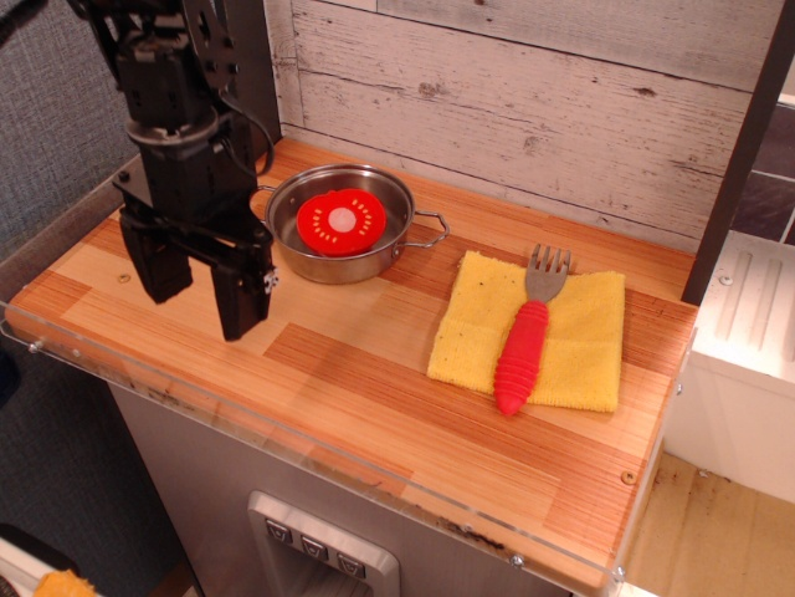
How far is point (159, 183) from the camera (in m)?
0.350
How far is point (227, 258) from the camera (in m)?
0.357
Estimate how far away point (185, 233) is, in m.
0.380
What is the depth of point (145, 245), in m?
0.389
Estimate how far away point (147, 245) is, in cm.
39.0
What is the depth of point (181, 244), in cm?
37.9
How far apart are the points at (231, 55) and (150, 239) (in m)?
0.107
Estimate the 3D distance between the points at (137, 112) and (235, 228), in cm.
6.5
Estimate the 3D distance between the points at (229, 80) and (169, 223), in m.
0.073
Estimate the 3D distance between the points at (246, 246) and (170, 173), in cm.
4.8
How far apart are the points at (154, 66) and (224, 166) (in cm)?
5.9
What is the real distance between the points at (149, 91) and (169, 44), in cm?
2.1
